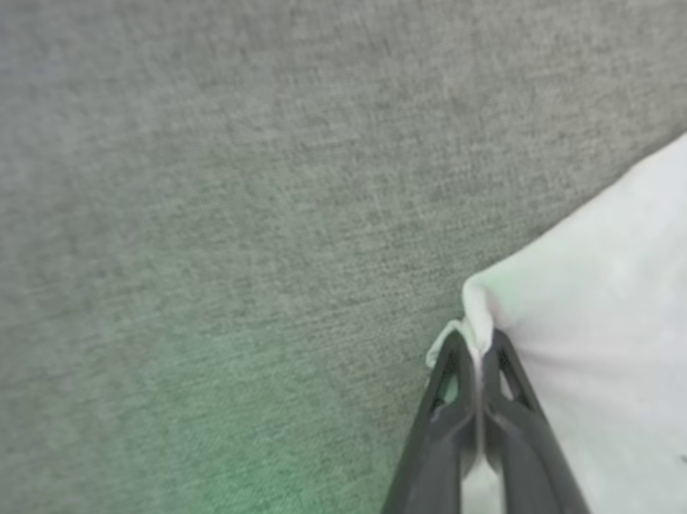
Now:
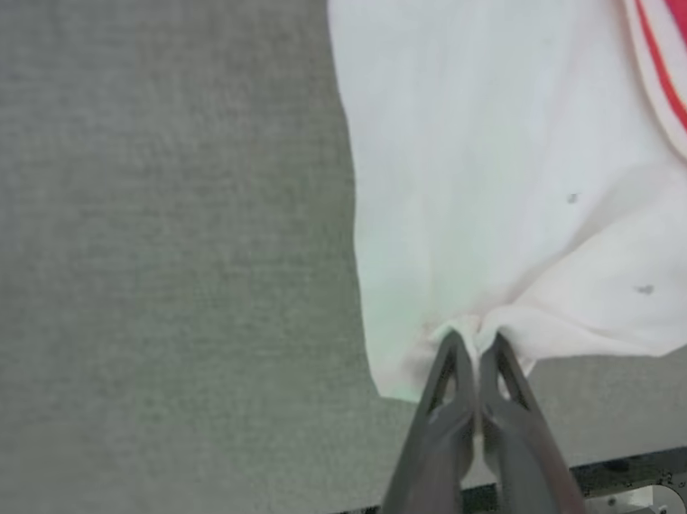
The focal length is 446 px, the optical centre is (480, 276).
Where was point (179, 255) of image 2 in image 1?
out of view
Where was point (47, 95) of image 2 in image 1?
out of view
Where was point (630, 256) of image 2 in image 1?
out of view
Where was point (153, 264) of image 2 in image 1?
out of view
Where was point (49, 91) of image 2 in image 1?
out of view
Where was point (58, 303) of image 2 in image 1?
out of view
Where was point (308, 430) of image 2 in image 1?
out of view
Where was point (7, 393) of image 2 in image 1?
out of view
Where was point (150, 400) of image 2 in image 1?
out of view
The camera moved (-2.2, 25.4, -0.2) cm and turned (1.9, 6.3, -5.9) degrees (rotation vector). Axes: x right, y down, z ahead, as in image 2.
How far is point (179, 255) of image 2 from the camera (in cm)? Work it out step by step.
In image 1: out of view, so can't triangulate
Depth ≈ 11.4 cm
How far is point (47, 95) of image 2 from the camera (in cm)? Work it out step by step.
In image 1: out of view, so can't triangulate
Depth ≈ 9.8 cm
